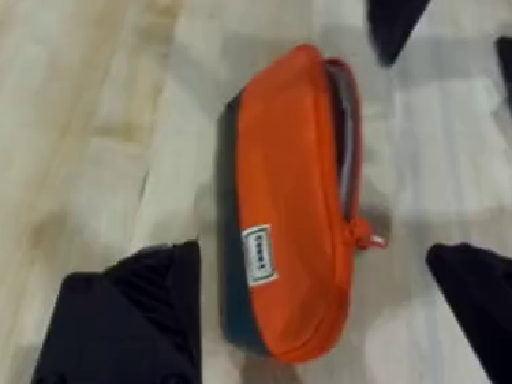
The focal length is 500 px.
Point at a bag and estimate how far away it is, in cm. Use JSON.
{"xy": [295, 230], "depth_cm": 29.6}
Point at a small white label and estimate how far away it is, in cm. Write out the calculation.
Location: (256, 234)
Edge pixels: (254, 228), (263, 283)
Apparent span = sqrt((263 - 254)^2 + (283 - 228)^2) = 56 px
Actual span: about 3.6 cm
Distance from the camera = focal length * actual span / apparent span = 500 * 3.6 / 56 = 32.1 cm
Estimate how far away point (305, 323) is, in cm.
29.0
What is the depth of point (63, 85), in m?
0.385
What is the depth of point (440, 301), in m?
0.404
